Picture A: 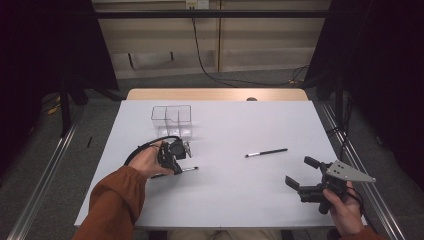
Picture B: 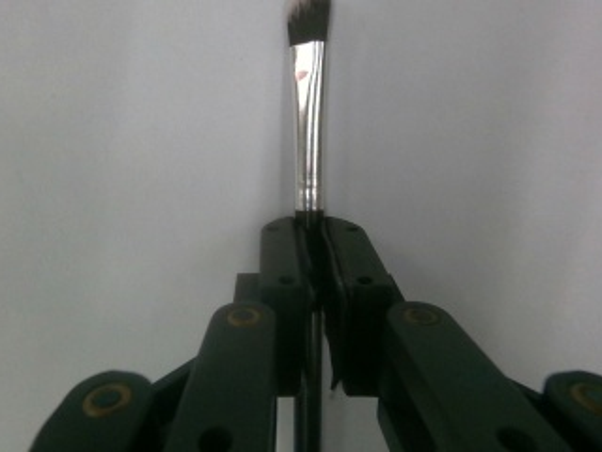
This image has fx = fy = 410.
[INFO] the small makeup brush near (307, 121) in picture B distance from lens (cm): 10.1
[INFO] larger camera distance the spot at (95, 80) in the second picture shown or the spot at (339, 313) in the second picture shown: spot at (95, 80) in the second picture shown
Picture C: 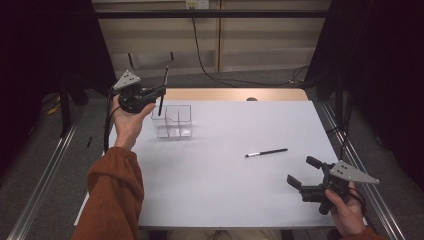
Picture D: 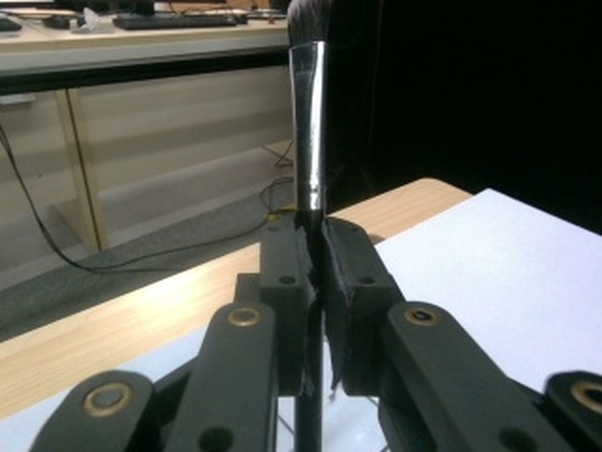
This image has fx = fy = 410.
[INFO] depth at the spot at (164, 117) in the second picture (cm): 9.9
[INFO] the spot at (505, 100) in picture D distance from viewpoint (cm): 109.5
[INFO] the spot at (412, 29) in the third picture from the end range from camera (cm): 10.3
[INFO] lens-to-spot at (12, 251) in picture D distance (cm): 142.4
